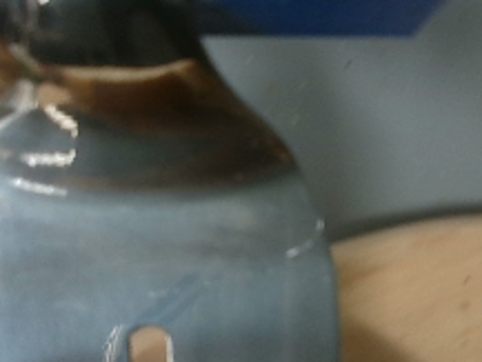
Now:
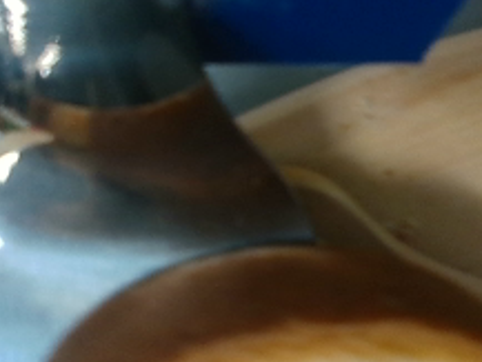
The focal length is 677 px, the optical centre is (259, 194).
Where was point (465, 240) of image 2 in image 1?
out of view
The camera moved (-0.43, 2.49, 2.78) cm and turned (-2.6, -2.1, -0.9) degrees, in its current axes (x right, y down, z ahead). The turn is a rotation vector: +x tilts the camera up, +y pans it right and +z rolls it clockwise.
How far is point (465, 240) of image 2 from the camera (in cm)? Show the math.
Same point in image 1: out of view, so can't triangulate
Depth: about 9.8 cm
